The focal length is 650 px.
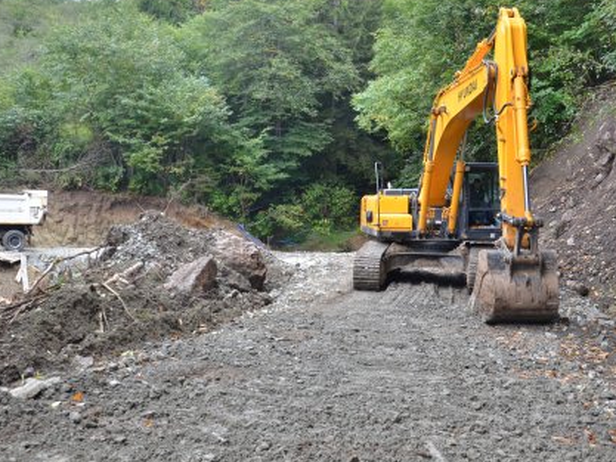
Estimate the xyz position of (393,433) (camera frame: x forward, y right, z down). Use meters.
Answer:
(3.83, 0.49, 1.17)

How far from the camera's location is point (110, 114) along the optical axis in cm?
2322

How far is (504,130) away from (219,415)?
15.0 ft

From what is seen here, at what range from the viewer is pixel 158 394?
4.40m

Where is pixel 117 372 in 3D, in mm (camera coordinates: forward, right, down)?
(4944, -1461, 1087)

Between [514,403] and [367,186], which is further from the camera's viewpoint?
[367,186]

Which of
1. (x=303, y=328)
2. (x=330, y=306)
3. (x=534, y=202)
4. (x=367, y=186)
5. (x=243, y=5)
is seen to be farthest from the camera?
(x=367, y=186)

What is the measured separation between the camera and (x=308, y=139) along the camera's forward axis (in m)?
25.8

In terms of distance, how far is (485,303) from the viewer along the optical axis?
7089 millimetres

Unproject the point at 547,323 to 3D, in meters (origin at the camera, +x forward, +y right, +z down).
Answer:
(6.97, 2.48, 0.97)

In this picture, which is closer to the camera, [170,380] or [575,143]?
[170,380]

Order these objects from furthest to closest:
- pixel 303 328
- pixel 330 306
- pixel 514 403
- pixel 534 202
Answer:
pixel 534 202, pixel 330 306, pixel 303 328, pixel 514 403

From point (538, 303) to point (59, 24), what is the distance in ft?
82.1

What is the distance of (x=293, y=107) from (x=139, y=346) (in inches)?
771

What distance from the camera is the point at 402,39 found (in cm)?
1741

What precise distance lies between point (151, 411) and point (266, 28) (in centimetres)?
2216

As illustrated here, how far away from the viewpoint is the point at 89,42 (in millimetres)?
23445

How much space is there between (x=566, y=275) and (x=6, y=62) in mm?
29743

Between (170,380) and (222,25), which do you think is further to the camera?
(222,25)

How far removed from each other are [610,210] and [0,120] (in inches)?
854

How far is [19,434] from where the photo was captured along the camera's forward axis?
11.8 feet

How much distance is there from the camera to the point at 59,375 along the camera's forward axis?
4.88 meters

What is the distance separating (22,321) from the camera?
5963 millimetres
